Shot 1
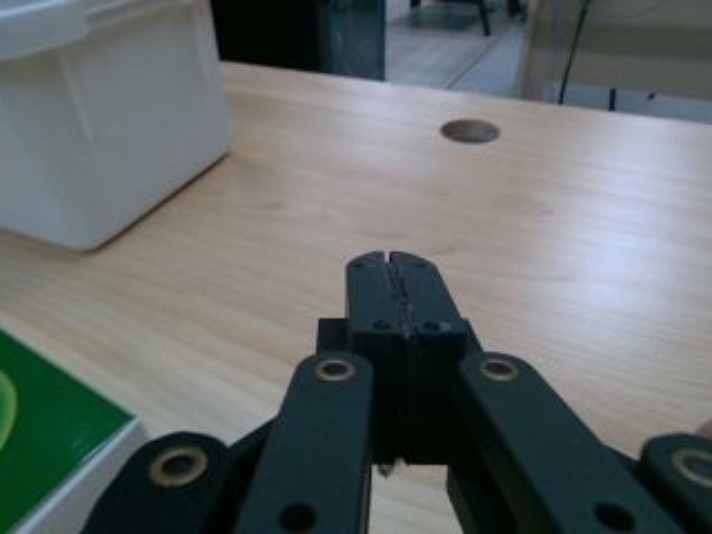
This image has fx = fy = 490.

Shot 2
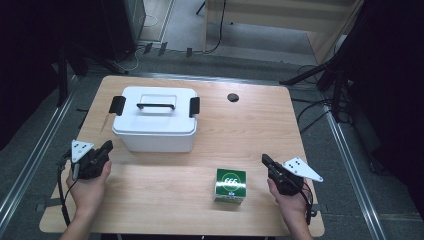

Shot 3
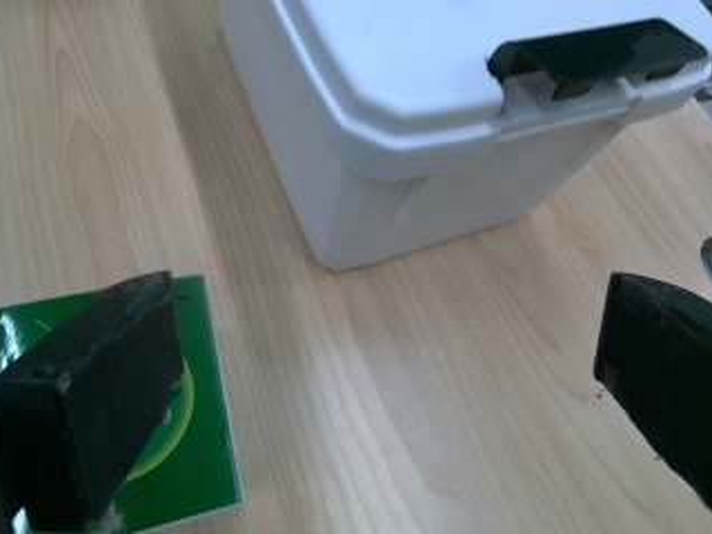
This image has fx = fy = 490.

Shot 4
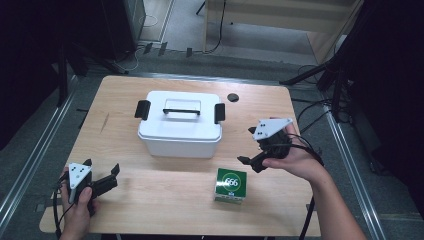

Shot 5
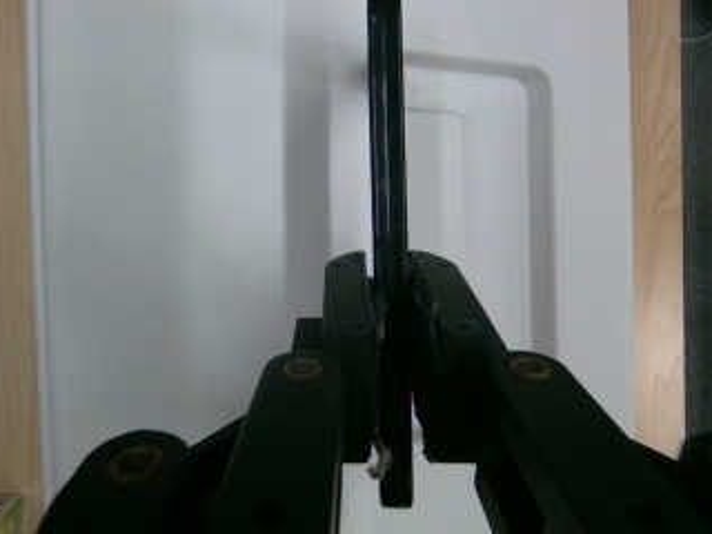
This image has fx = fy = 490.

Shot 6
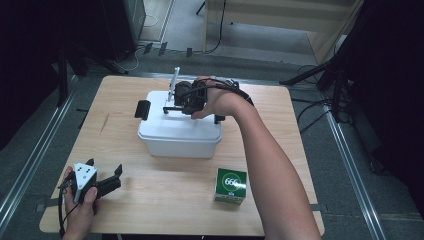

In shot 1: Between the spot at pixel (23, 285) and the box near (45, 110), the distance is 102 mm.
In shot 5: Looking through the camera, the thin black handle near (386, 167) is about 96 mm away.
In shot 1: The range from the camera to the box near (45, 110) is 235 mm.
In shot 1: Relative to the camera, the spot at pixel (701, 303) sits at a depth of 243 mm.
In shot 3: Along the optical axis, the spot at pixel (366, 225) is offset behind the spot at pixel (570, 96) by 55 mm.
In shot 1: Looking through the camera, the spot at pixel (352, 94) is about 485 mm away.
